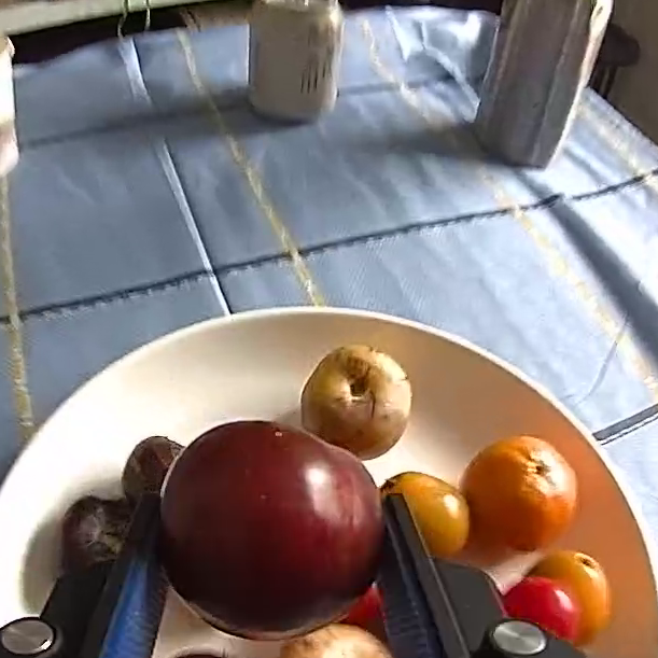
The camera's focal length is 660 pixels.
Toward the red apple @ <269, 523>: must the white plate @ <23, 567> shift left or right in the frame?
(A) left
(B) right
B
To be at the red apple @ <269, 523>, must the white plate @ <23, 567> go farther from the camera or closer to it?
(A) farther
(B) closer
B
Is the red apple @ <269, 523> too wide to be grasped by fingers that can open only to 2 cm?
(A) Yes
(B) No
A
